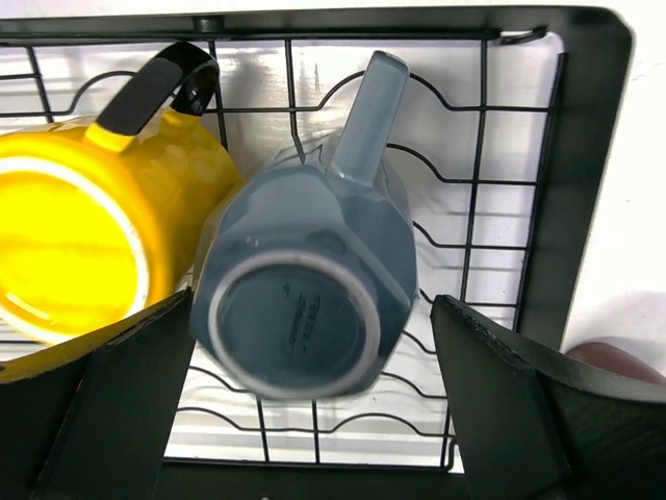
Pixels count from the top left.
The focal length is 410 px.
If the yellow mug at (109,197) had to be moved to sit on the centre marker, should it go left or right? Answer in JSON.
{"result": "right"}
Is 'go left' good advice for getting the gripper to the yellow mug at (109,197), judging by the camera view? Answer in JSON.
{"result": "yes"}
